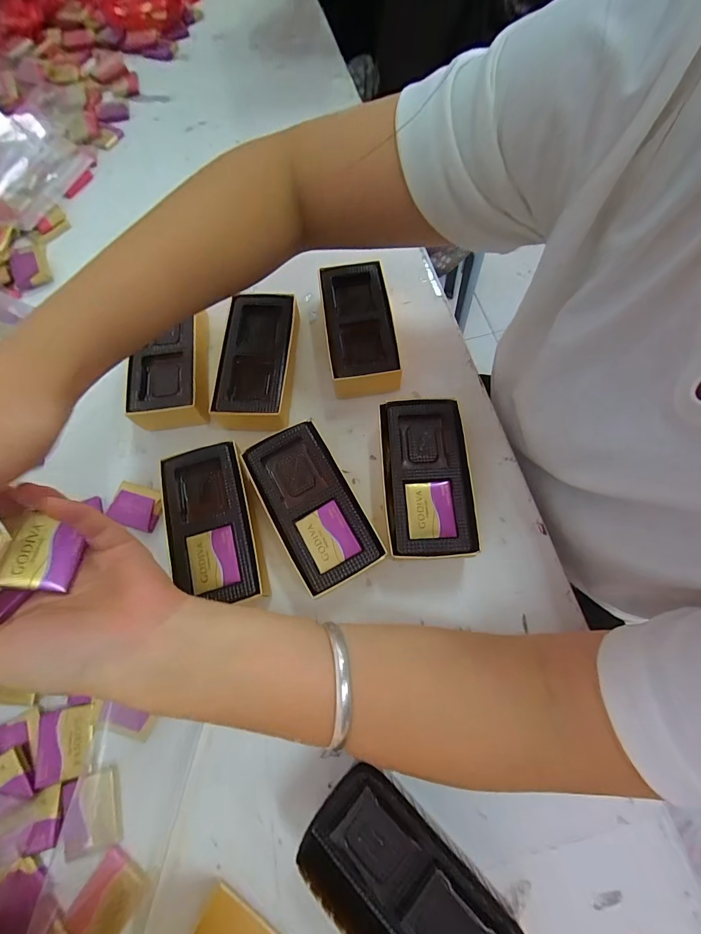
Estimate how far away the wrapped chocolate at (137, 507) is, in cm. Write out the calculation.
Endpoints: (114, 496), (159, 517)
Real span: about 3.8 cm
Span in the image = sqrt((159 - 114)^2 + (517 - 496)^2) = 50 px
Focal length: about 360 px
Distance from the camera = focal length * real span / span in the image = 360 * 3.8 / 50 = 27.4 cm
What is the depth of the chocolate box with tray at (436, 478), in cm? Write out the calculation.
Endpoints: (418, 399), (436, 557)
Real span: about 11.8 cm
Span in the image = sqrt((436 - 418)^2 + (557 - 399)^2) = 159 px
Distance from the camera = focal length * real span / span in the image = 360 * 11.8 / 159 = 26.7 cm
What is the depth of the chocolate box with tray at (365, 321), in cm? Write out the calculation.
Endpoints: (353, 264), (370, 395)
Real span: about 11.4 cm
Span in the image = sqrt((370 - 353)^2 + (395 - 264)^2) = 132 px
Distance from the camera = focal length * real span / span in the image = 360 * 11.4 / 132 = 31.1 cm
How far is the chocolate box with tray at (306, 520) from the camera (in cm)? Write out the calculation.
Endpoints: (270, 436), (351, 578)
Real span: about 11.9 cm
Span in the image = sqrt((351 - 270)^2 + (578 - 436)^2) = 163 px
Distance from the camera = focal length * real span / span in the image = 360 * 11.9 / 163 = 26.3 cm
